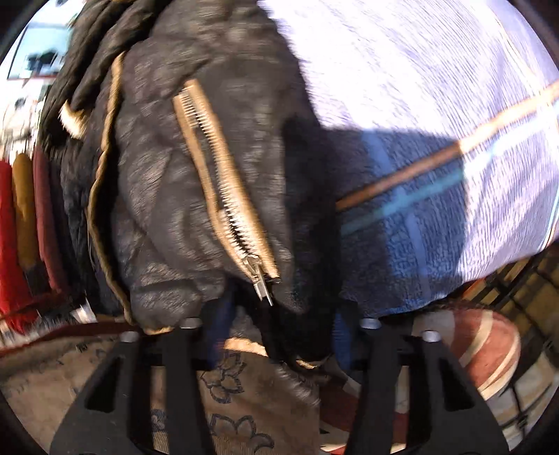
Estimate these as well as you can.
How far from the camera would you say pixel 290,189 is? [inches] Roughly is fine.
4 inches
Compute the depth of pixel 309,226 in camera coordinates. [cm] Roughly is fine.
10 centimetres
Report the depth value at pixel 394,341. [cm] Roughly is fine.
6 centimetres
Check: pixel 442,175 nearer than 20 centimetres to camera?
yes
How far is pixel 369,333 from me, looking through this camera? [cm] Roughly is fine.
7 centimetres
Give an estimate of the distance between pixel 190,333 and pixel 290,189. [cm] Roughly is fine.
8 centimetres
